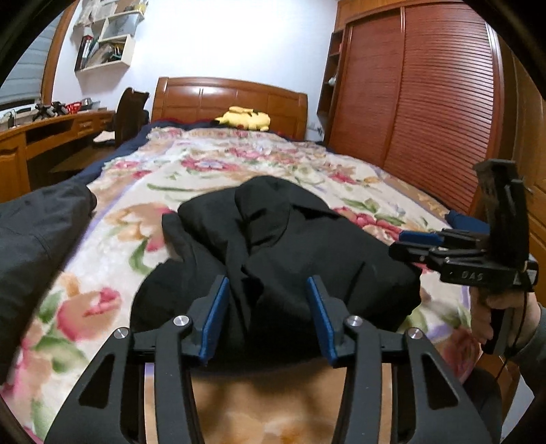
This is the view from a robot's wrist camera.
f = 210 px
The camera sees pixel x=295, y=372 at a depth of 13.9 centimeters.
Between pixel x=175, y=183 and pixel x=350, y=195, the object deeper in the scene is pixel x=350, y=195.
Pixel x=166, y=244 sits 27.0 centimeters from the camera.
